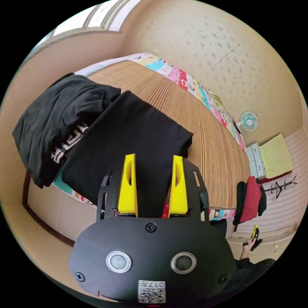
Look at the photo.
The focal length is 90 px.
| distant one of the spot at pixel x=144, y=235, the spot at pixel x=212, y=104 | the spot at pixel x=212, y=104 |
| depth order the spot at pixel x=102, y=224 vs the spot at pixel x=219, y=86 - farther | the spot at pixel x=219, y=86 |
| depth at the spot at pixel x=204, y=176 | 36.4 cm |
